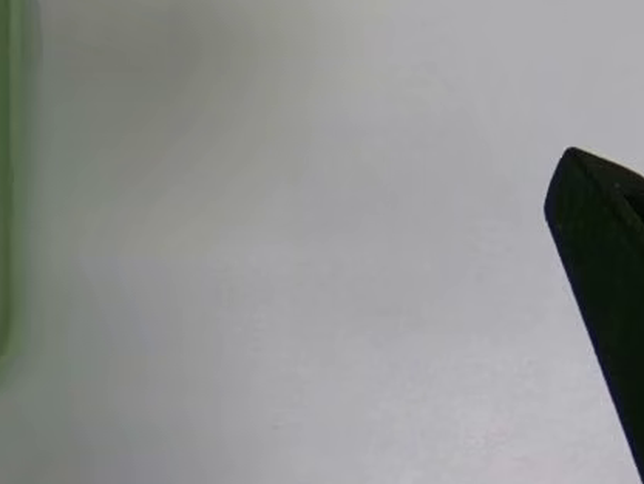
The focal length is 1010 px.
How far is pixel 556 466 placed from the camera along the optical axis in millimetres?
315

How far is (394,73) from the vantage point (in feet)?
1.007

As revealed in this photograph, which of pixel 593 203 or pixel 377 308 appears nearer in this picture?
pixel 593 203

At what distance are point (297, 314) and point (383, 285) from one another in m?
0.027

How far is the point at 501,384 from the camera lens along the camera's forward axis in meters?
0.313

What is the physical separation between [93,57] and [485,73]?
11.5 cm

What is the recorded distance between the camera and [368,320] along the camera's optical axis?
0.310m

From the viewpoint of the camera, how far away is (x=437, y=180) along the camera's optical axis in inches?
12.18

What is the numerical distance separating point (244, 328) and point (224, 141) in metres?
0.057

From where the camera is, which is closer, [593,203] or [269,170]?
[593,203]

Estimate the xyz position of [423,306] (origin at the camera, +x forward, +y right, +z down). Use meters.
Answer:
(0.311, 0.028, 0.019)

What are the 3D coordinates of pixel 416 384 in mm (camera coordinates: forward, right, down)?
(312, 26, 42)

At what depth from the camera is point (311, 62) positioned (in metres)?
0.306

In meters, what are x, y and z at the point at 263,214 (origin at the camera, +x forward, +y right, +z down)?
(0.307, -0.019, -0.008)

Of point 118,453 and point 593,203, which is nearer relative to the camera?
point 593,203

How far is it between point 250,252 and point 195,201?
23mm

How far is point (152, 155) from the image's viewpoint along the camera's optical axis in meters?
0.304

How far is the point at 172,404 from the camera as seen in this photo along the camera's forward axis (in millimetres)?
309

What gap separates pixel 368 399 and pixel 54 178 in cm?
11.6

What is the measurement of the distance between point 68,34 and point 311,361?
12.4cm

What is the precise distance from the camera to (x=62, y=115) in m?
0.302
